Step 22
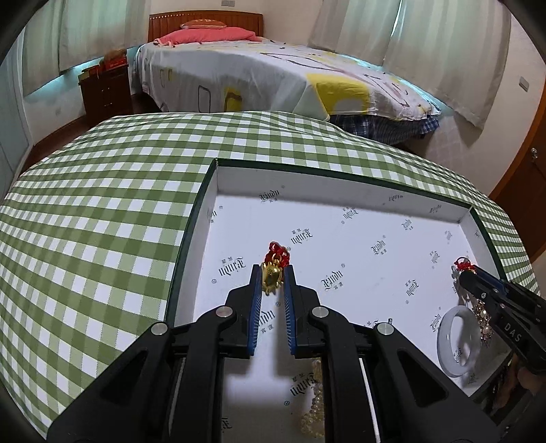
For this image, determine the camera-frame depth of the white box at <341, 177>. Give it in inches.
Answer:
about 6.9 in
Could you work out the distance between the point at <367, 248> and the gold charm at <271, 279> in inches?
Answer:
about 3.5 in
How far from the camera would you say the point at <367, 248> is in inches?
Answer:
about 6.6 in
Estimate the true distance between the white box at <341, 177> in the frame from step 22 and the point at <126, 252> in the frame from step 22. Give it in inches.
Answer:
about 7.5 in
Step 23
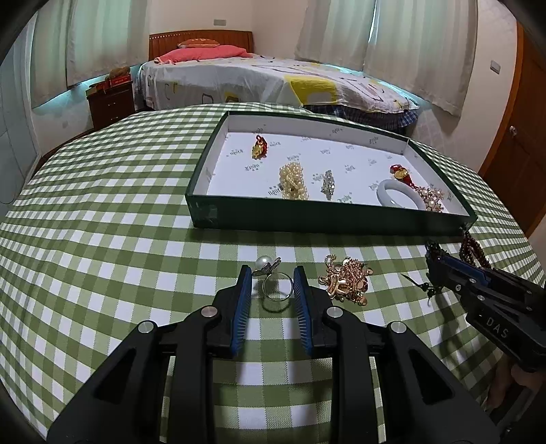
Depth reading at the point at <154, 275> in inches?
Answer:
about 5.2 in
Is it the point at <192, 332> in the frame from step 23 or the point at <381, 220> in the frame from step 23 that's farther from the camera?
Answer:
the point at <381, 220> in the frame from step 23
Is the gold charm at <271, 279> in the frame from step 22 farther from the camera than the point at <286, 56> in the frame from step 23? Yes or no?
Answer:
no
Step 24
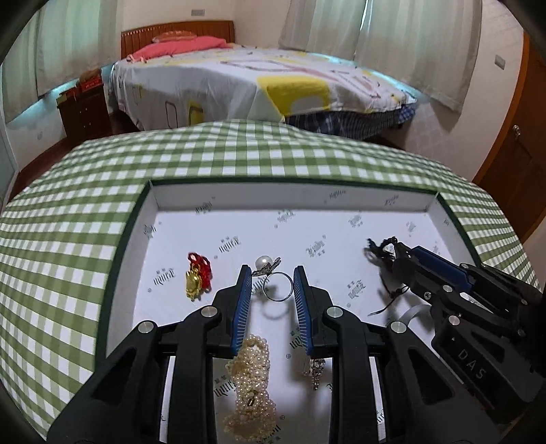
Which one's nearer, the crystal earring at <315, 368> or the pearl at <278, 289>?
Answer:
the crystal earring
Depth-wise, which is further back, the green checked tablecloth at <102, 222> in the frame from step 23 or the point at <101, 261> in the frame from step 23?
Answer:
the green checked tablecloth at <102, 222> in the frame from step 23
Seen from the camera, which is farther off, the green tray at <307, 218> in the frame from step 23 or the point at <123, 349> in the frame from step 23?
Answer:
the green tray at <307, 218> in the frame from step 23
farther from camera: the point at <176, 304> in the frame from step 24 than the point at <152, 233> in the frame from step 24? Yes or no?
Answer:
no
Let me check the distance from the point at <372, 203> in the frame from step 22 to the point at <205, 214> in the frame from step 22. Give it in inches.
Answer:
about 6.2 in
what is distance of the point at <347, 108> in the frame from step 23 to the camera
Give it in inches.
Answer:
about 26.3 in
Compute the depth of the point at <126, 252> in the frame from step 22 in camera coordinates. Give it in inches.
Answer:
about 5.3 in
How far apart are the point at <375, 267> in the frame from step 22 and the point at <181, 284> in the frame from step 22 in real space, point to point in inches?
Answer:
about 5.6 in
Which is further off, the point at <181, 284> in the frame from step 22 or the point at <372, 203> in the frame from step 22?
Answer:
the point at <372, 203> in the frame from step 22
